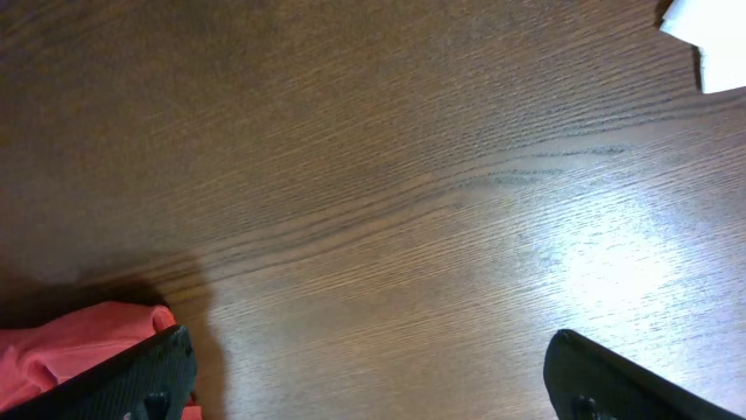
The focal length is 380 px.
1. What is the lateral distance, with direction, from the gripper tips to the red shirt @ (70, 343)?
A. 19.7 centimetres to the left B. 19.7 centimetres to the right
A
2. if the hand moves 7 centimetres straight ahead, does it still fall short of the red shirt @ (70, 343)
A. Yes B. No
A
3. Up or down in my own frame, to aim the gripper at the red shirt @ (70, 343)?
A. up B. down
B
